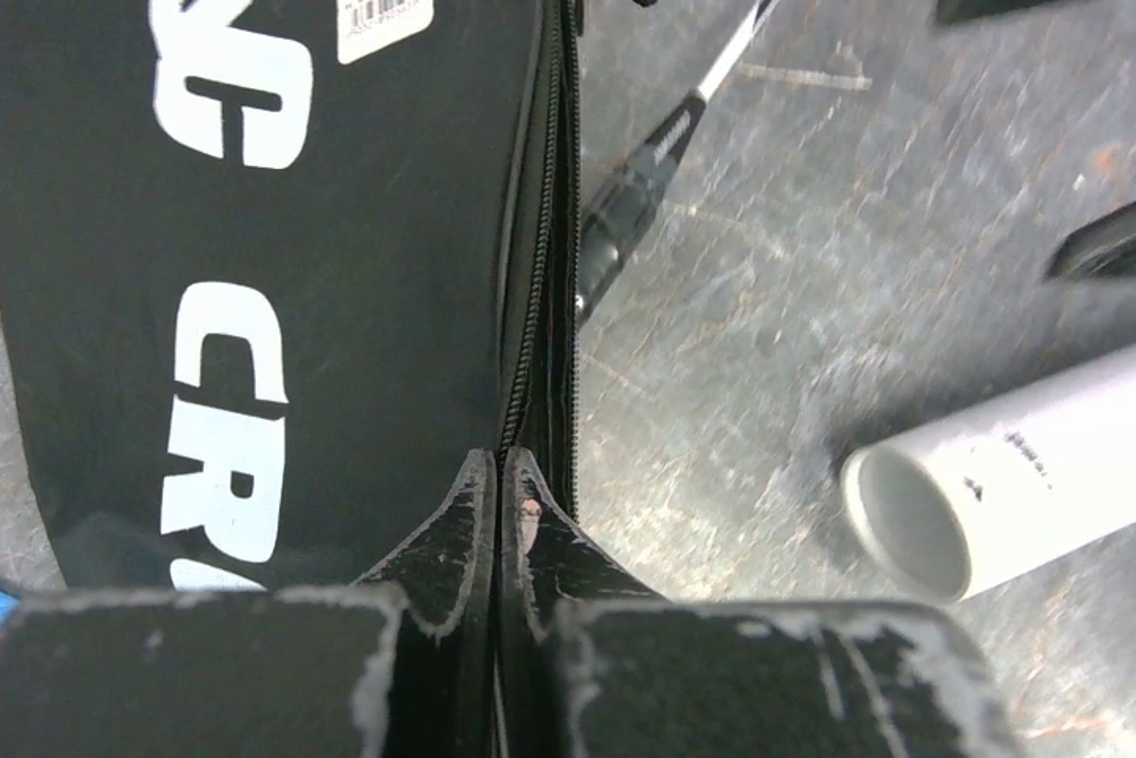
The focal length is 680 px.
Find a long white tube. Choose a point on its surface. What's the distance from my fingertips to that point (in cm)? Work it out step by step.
Where the fingertips would meet: pixel (502, 466), depth: about 14.9 cm
Long white tube: pixel (1008, 482), depth: about 24.6 cm
Ahead = object depth - fingertip depth = 24.6 - 14.9 = 9.7 cm
Right of the fingertips: about 18.3 cm
Down from the fingertips: about 1.8 cm
Total distance = sqrt(ahead^2 + right^2 + down^2) = sqrt(9.7^2 + 18.3^2 + 1.8^2) = 20.8 cm
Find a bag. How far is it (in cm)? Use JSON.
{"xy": [280, 172], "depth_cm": 20.7}
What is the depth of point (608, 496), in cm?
28.8
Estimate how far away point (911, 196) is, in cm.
32.7
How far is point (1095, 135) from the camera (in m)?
0.348
